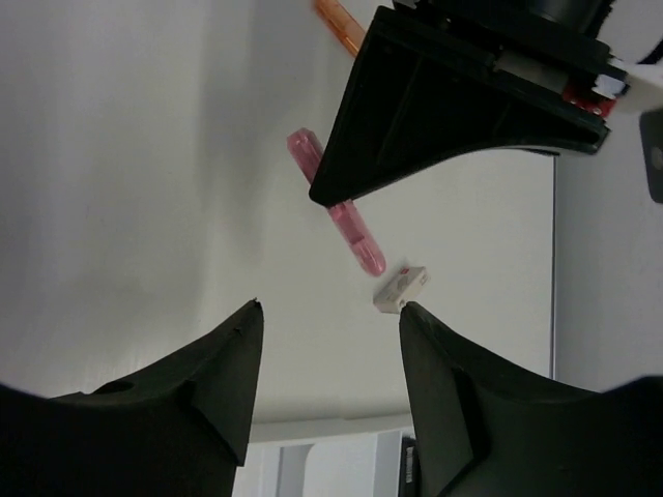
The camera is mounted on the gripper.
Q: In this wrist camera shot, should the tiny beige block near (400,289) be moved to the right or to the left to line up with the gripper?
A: left
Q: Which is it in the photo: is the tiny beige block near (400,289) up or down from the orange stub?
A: down
